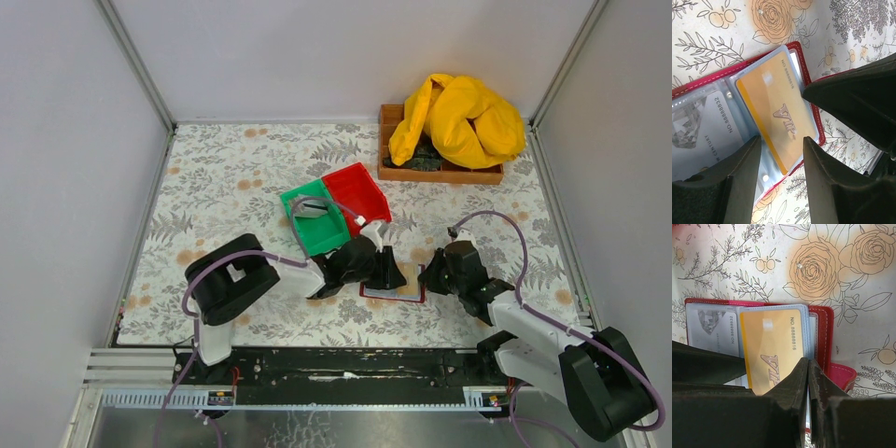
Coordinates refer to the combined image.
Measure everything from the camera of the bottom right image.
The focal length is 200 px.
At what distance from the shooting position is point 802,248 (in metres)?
0.145

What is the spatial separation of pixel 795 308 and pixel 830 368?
5.1cm

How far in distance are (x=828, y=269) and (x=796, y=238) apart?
0.034 metres

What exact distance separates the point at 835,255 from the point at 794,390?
0.312ft

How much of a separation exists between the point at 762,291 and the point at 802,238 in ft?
0.173

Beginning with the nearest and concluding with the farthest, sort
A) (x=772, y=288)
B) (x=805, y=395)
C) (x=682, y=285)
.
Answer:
(x=805, y=395), (x=772, y=288), (x=682, y=285)

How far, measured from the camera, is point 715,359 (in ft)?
0.568

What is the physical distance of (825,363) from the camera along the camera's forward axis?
14.6 centimetres

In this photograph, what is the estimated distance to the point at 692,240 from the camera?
0.678 feet

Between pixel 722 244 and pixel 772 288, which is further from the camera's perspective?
pixel 722 244

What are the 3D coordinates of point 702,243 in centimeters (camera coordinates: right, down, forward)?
(-7.5, -8.7, 20.0)

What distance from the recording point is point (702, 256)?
0.204 m

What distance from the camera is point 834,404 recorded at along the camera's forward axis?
0.032m

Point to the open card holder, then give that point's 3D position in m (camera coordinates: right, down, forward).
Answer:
(824, 333), at (0.029, -0.002, 0.142)

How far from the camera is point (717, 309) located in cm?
18.6

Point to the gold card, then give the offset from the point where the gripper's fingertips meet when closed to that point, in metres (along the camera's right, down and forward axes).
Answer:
[770,341], offset (-0.028, -0.016, 0.014)

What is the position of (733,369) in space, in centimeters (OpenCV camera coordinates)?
(-4.4, 2.9, 18.1)

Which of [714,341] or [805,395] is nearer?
[805,395]

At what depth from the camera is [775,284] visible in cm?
16.3
